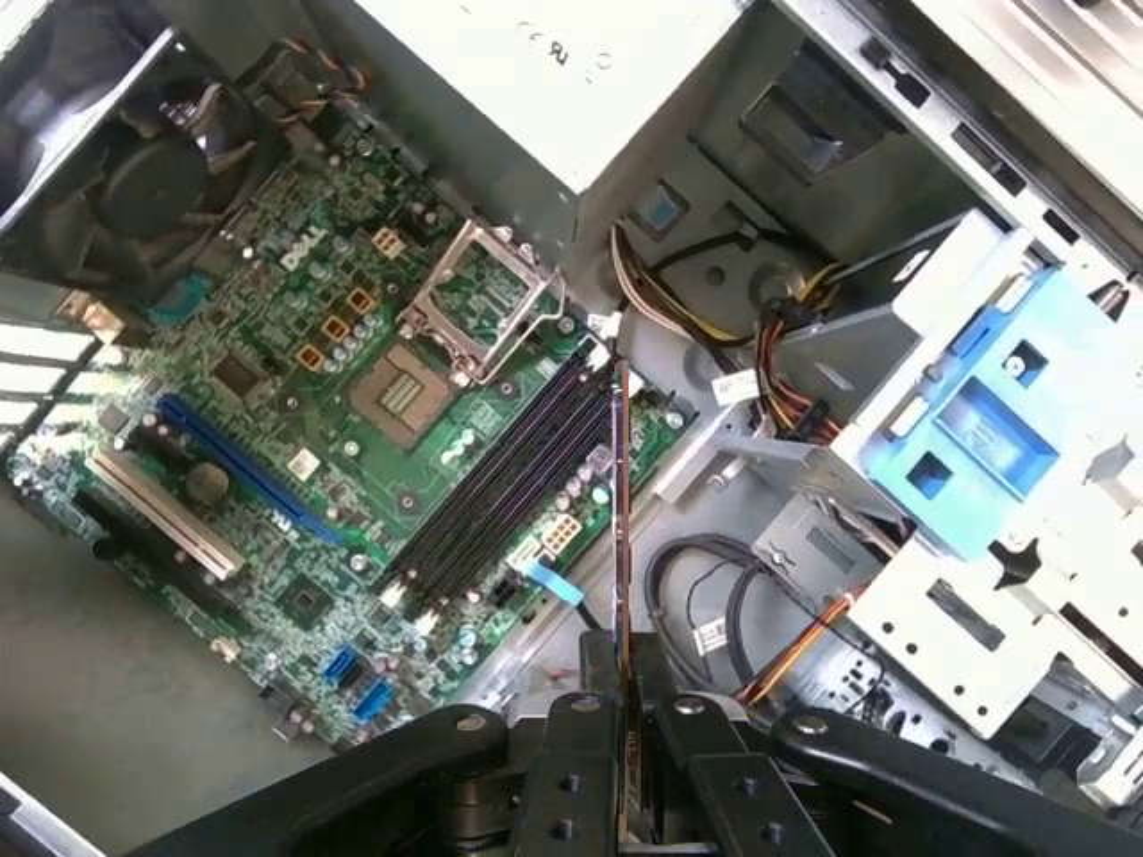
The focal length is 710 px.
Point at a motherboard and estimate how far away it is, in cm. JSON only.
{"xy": [347, 463], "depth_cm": 35.1}
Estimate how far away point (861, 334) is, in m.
0.245
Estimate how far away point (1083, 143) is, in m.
0.196
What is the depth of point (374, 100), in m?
0.316
